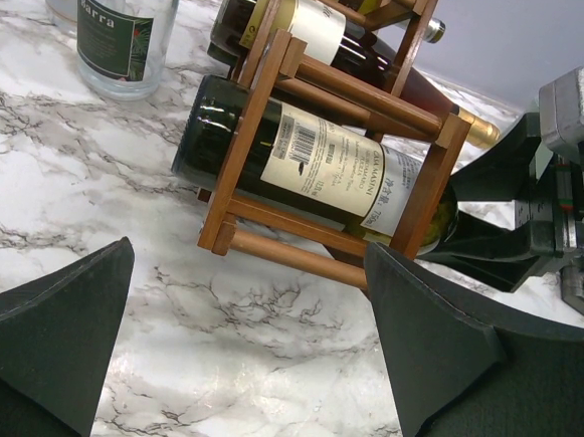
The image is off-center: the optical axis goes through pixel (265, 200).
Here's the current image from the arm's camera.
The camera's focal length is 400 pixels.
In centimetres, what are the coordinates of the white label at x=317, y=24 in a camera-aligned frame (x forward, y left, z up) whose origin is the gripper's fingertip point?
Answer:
(18.8, -5.1, 17.0)
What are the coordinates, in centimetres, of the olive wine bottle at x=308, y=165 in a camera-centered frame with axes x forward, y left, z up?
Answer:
(25.0, -2.7, 2.2)
